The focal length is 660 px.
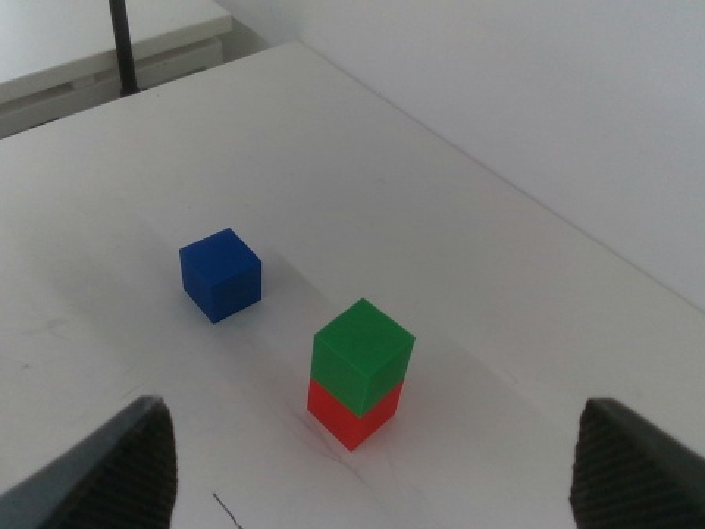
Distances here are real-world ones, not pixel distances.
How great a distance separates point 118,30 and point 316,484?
59.5cm

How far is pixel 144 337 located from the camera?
21.86 inches

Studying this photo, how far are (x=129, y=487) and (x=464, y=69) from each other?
69.1 cm

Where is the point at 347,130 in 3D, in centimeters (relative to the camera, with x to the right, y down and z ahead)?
(-0.6, -15.6, 77.2)

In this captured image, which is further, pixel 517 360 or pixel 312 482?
pixel 517 360

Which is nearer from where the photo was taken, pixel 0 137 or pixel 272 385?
pixel 272 385

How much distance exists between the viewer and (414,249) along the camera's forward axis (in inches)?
25.65

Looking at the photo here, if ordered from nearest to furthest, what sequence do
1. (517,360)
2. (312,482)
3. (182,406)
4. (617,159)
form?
(312,482) < (182,406) < (517,360) < (617,159)

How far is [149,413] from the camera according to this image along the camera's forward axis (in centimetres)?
10.4

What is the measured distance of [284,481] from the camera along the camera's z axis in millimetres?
482

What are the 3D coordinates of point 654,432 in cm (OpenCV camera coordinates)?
(4.6, 2.5, 10.2)

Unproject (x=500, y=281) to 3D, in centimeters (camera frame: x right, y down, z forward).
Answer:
(14.0, 1.6, 63.4)

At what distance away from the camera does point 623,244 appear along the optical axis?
0.664 meters

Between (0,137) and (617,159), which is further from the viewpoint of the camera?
(0,137)

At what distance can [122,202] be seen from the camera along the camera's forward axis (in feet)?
2.161

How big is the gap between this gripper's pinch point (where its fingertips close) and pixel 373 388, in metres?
0.327

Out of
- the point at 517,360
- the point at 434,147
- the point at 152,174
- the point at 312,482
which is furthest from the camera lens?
the point at 434,147

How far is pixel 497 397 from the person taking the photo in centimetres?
54.8

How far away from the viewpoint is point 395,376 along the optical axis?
18.24 inches

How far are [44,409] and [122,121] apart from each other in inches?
14.35

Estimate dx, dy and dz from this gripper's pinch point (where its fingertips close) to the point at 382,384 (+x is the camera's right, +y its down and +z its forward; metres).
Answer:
(0.015, 0.050, 0.334)

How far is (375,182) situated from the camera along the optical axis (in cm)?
71.3

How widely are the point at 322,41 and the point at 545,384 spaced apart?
556mm

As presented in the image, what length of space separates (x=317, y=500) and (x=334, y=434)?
0.166 feet

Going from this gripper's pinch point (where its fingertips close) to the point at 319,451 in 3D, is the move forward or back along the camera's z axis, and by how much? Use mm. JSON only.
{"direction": "forward", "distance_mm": 381}

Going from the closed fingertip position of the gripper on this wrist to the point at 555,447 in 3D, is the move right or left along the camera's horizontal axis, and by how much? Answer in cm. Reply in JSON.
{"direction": "right", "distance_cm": 15.3}

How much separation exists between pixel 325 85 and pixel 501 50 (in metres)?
0.240
